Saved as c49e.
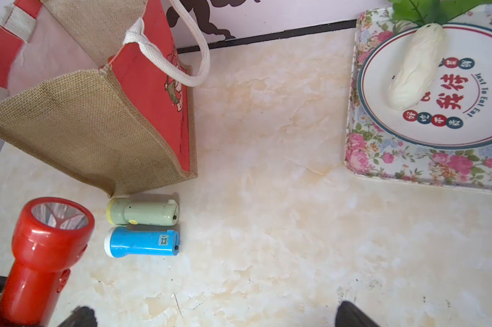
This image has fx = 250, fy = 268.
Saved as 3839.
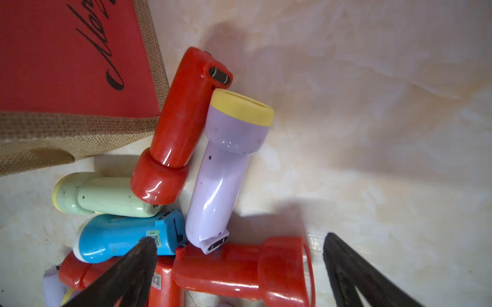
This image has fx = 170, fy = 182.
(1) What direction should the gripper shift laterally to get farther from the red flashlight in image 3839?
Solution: right
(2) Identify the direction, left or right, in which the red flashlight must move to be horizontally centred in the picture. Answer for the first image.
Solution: right
